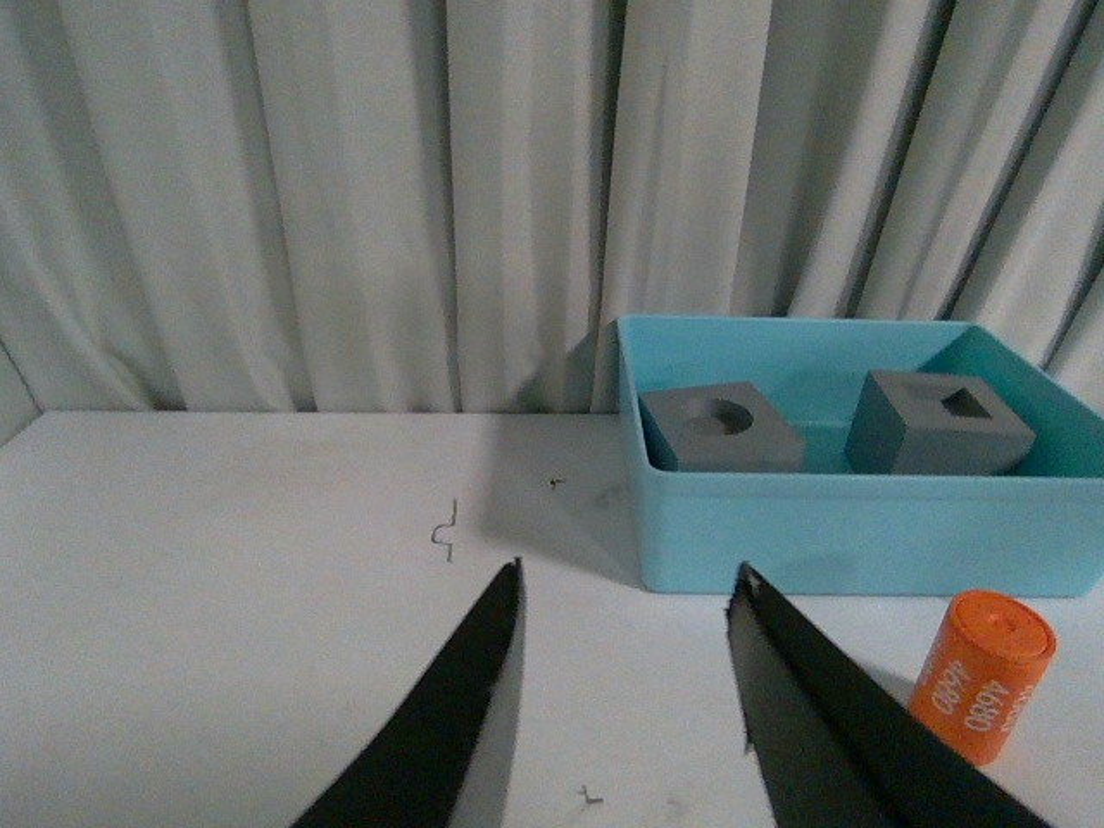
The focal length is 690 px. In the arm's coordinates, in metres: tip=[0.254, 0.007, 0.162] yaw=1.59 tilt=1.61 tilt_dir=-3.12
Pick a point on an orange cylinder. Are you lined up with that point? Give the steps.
Orange cylinder: at (982, 675)
Going straight down, the gripper lands: below the picture
Gap right in the picture: about 0.200 m
Gap up in the picture: about 0.148 m
Picture right, in the arm's axes = (cos(yaw), sin(yaw)) = (cos(1.59), sin(1.59)) = (-0.019, 1.000)
Picture up, in the arm's axes = (-sin(yaw), cos(yaw)) = (-1.000, -0.019)
Move = gap right * picture right + gap up * picture up = 0.200 * (-0.019, 1.000) + 0.148 * (-1.000, -0.019) = (-0.152, 0.197) m
Target = tip + move = (0.254, 0.007) + (-0.152, 0.197) = (0.102, 0.204) m
Length of the move = sqrt((-0.152)^2 + 0.197^2) = 0.249 m
Lined up (within 0.02 m)? 0.249 >= 0.02, so no
